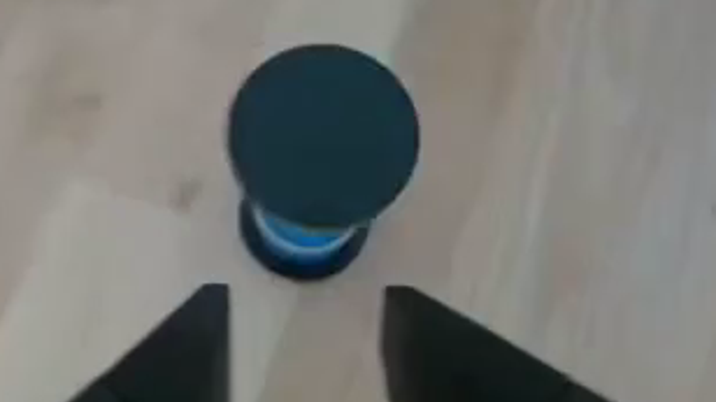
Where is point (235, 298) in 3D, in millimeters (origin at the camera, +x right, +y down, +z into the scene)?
(-43, 34, 262)

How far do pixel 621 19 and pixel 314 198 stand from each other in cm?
18.4

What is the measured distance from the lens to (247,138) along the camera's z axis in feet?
0.57

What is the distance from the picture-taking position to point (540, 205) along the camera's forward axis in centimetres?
28.4

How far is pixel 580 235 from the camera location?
0.28 metres

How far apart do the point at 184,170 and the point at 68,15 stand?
3.05 inches

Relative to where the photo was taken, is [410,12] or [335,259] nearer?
[335,259]

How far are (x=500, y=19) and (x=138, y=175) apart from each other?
0.15 metres

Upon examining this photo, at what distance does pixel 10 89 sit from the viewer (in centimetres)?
26.5

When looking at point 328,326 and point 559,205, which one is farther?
point 559,205

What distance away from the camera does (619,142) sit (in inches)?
11.55

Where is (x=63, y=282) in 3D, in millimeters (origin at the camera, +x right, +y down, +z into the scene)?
(-104, 29, 254)

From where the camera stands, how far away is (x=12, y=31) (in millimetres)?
270

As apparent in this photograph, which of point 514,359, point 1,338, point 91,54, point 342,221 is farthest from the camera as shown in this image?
point 91,54

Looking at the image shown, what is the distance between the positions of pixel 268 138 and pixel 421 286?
0.12 meters

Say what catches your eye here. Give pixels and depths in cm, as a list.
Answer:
- hourglass [324, 152]: 17.5 cm

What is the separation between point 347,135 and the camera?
0.579 ft

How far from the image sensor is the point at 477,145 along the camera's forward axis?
0.29 metres
